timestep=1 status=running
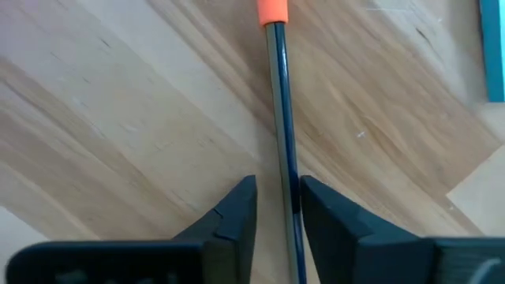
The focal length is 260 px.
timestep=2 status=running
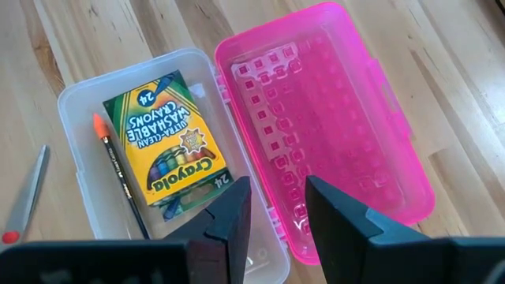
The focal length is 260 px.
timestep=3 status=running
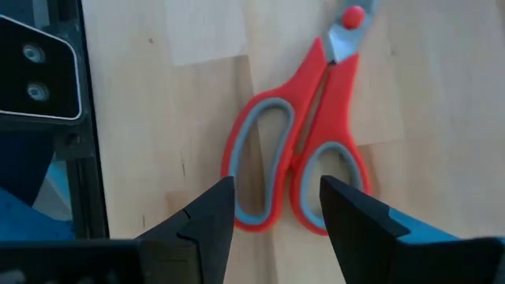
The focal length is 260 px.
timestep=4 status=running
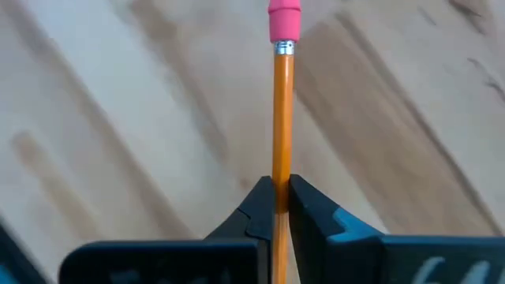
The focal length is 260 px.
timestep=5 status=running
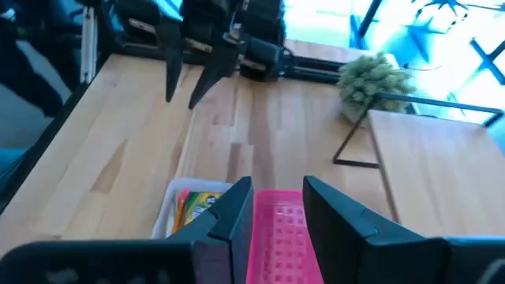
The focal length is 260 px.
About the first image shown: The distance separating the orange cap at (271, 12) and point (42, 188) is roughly 115 mm.
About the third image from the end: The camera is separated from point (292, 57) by 134 mm.
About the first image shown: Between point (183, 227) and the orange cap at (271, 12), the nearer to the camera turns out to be the orange cap at (271, 12).
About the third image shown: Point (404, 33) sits 126 mm from the camera.
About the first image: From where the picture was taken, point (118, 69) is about 97 mm away.
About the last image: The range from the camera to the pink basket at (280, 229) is 406 mm.
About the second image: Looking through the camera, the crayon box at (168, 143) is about 215 mm away.
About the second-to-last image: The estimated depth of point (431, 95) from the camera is 118 mm.
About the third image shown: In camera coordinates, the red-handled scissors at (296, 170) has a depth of 128 mm.
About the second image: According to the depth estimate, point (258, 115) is 256 mm from the camera.
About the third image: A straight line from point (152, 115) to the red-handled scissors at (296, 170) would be 85 mm long.
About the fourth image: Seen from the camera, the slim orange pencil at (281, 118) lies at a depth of 94 mm.
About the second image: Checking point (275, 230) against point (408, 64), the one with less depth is point (275, 230).
